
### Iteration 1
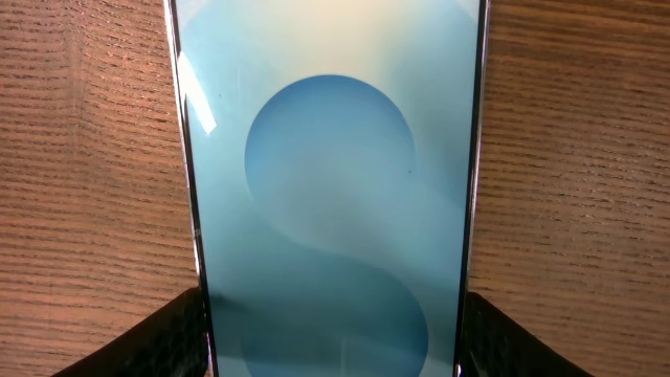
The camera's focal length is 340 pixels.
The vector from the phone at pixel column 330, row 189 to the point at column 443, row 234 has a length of 30 millimeters.
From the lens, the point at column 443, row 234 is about 85 millimeters away.

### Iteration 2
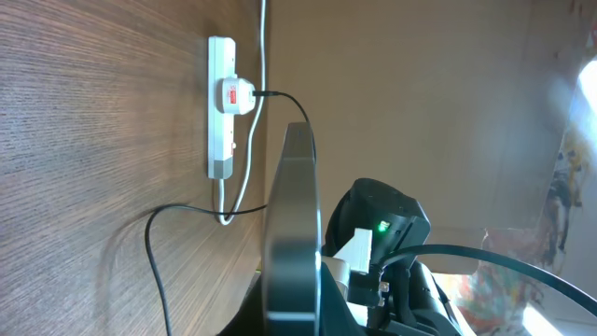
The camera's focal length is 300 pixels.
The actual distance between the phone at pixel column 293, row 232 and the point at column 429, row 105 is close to 815 millimeters.
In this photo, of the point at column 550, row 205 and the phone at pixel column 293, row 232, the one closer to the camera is the phone at pixel column 293, row 232.
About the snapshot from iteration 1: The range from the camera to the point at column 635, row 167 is 90 millimeters.
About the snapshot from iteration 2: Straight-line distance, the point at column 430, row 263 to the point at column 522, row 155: 392 millimeters.
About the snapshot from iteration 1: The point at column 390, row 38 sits 74 millimeters from the camera.
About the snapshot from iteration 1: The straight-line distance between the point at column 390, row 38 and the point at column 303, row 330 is 76 millimeters.
